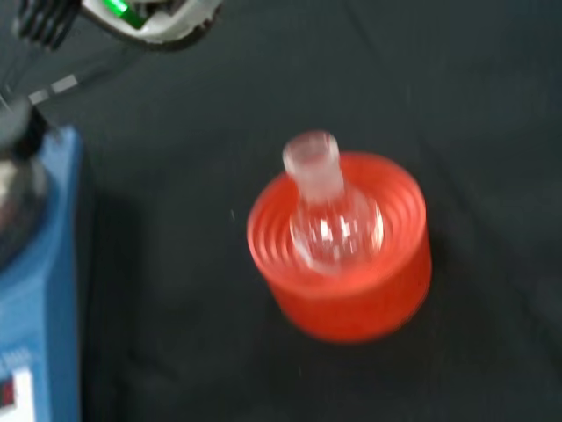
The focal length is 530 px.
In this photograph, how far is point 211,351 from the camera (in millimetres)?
304

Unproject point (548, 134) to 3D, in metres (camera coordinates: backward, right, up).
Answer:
(-0.344, 0.168, 0.049)

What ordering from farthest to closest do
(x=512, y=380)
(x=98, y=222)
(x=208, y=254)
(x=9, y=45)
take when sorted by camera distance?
(x=9, y=45)
(x=98, y=222)
(x=208, y=254)
(x=512, y=380)

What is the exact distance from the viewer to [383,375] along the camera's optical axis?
269mm

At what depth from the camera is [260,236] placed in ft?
0.932

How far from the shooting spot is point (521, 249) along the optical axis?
29.6 centimetres

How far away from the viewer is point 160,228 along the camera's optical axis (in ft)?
1.245

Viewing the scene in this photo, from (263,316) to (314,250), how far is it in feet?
0.211

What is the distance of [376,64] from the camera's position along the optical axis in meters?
0.437

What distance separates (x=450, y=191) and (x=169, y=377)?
0.659 feet

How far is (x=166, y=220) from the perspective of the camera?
383mm

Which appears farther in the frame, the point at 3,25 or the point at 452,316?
the point at 3,25

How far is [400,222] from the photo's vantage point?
0.266m

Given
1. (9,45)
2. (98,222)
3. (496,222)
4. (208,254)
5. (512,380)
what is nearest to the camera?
(512,380)

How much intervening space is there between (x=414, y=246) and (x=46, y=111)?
412 millimetres

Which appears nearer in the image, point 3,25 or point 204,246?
point 204,246

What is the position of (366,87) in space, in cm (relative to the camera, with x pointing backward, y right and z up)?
(-42.2, 6.5, 9.8)

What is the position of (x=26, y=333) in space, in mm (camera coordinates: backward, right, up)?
(-273, -129, -61)

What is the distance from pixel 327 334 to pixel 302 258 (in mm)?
46

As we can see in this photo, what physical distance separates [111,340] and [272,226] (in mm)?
127

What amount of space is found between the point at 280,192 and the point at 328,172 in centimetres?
5.5

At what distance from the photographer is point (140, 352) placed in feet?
1.037

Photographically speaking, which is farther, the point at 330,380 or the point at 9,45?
the point at 9,45
